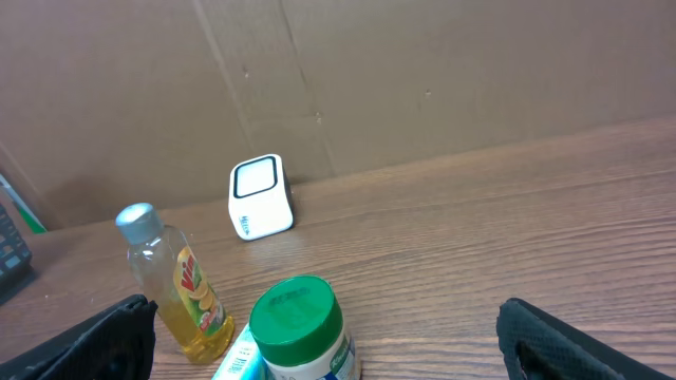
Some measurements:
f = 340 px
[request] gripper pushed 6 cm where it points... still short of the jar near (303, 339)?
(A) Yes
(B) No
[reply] A
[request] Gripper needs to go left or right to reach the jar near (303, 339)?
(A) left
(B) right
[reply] A
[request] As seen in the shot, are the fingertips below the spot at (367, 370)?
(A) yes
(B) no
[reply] B
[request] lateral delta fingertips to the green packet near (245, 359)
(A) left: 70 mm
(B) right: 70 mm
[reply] A
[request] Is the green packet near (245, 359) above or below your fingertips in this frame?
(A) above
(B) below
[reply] B
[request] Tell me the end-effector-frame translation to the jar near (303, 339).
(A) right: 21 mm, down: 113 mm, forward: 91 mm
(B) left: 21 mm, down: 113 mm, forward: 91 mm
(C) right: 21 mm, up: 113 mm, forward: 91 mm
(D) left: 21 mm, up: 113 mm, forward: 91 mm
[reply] B
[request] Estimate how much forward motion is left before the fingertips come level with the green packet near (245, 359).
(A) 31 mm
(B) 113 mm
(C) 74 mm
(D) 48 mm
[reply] B
